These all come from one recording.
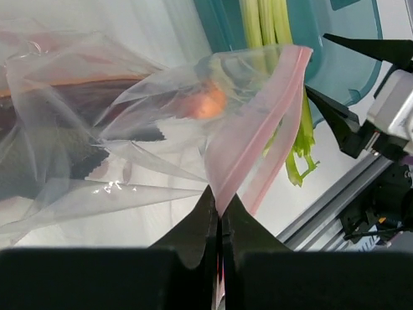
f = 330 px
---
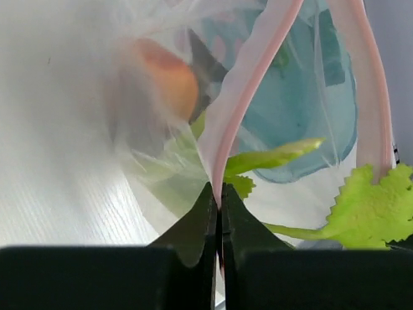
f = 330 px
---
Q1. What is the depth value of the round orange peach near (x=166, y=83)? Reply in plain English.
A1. 43.8 cm from the camera.

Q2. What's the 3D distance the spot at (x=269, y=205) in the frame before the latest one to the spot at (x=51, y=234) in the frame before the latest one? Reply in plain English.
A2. About 28.6 cm, straight-line.

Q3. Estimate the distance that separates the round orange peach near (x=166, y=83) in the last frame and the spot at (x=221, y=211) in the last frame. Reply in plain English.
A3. 35.1 cm or so.

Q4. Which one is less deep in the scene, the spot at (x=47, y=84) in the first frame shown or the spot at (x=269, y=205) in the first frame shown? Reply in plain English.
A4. The spot at (x=47, y=84) in the first frame shown is closer.

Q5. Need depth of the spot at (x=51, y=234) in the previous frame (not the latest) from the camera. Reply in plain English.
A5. Close to 35.2 cm.

